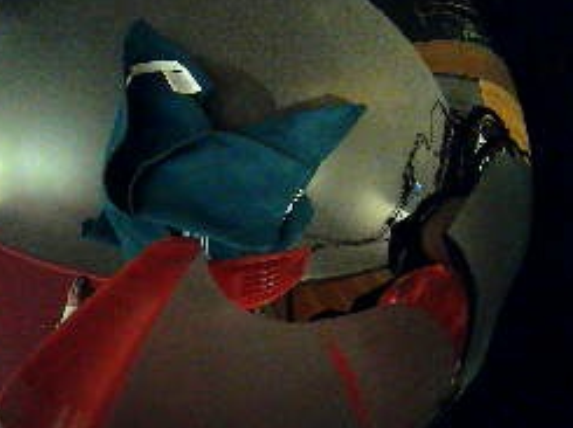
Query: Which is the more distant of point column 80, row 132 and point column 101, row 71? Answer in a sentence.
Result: Comparing point column 80, row 132 with point column 101, row 71, the object at greater depth is point column 80, row 132.
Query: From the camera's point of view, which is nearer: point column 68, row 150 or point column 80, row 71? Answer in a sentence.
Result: Checking point column 68, row 150 against point column 80, row 71, the one with less depth is point column 80, row 71.
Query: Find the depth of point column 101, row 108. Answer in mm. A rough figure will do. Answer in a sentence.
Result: From the lens, point column 101, row 108 is about 155 mm away.
